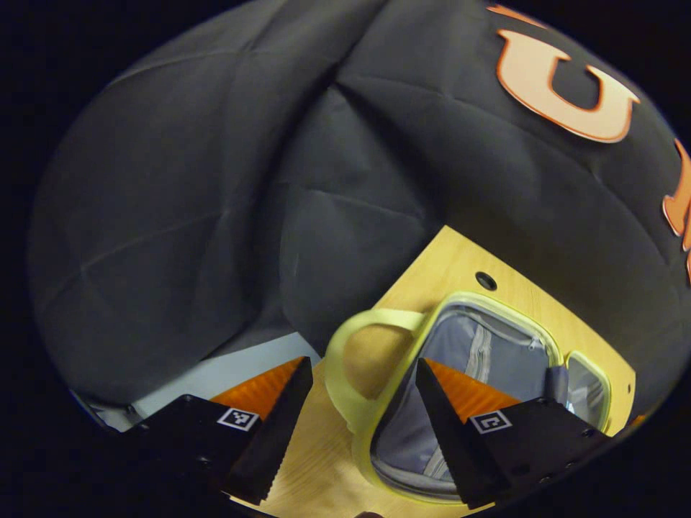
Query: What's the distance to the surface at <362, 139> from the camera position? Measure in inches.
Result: About 19.2 in.
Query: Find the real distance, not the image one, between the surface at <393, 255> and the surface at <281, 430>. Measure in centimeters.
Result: About 59.1 cm.
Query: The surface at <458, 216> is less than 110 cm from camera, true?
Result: Yes.
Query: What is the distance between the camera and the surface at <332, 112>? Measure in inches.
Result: About 17.8 in.
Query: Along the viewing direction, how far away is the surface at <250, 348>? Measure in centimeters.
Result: About 85.3 cm.
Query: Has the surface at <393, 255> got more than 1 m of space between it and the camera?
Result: No.
